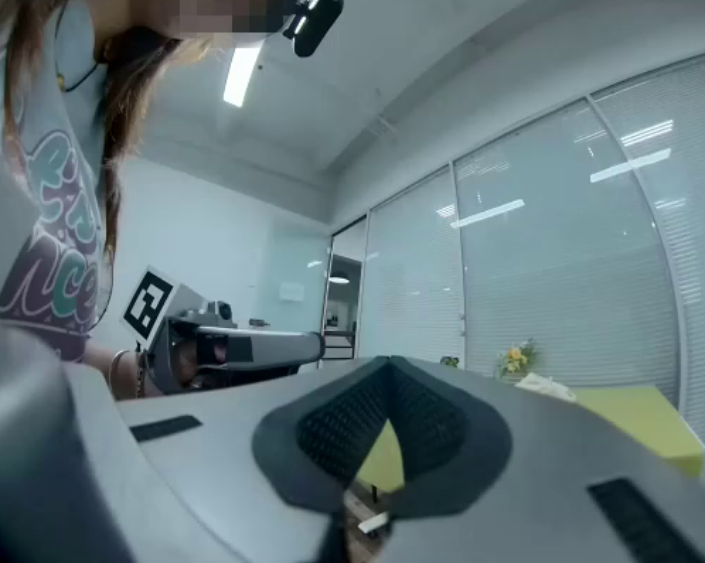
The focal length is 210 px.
distance from camera to pixel (459, 112): 4 feet
range to pixel (415, 96): 6 feet
distance camera to pixel (404, 101): 6 feet
pixel (358, 327) z distance from camera: 7 feet
distance pixel (547, 282) to pixel (415, 96): 8 feet
